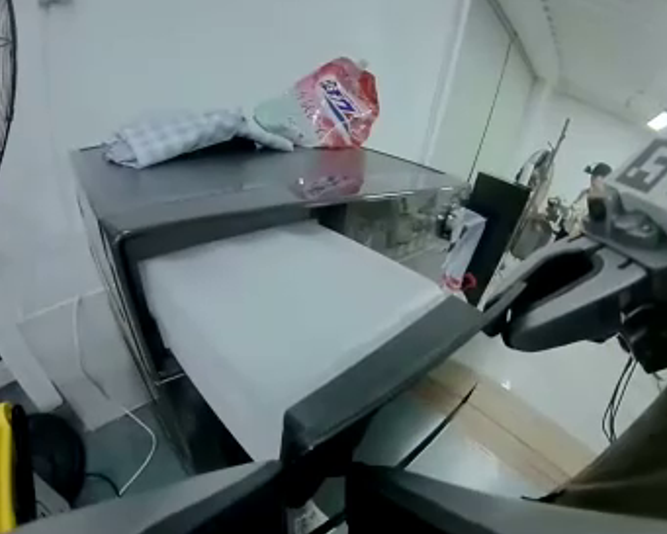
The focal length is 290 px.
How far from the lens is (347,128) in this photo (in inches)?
23.79

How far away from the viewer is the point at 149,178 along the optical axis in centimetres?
27.5

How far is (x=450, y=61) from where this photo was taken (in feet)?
5.624

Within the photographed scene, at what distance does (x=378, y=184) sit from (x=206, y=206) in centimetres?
21.2

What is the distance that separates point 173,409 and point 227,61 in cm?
96.8

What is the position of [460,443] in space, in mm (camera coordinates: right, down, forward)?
(633, 825, 1211)

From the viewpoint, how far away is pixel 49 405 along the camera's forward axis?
68.7cm

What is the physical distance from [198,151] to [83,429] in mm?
983

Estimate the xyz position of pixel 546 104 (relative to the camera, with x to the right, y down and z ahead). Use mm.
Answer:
(3239, -2598, 3890)

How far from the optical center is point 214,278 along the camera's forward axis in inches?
7.04

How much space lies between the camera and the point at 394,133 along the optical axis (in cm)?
165.1

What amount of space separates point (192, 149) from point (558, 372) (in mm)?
2517

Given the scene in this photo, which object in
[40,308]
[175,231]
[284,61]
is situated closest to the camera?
[175,231]

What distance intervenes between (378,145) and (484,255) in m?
1.112

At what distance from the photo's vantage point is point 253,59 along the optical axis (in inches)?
33.77

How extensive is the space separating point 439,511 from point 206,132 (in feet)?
1.421

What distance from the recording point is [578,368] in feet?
6.229

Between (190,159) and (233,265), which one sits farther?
(190,159)

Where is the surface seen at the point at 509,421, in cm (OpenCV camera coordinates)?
(99.5, 81.4, 136.6)

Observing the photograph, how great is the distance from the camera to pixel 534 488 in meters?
1.037

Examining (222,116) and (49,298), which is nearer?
(222,116)

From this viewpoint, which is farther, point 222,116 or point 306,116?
point 306,116

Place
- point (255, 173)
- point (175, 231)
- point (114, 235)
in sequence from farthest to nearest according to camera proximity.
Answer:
point (255, 173) → point (175, 231) → point (114, 235)
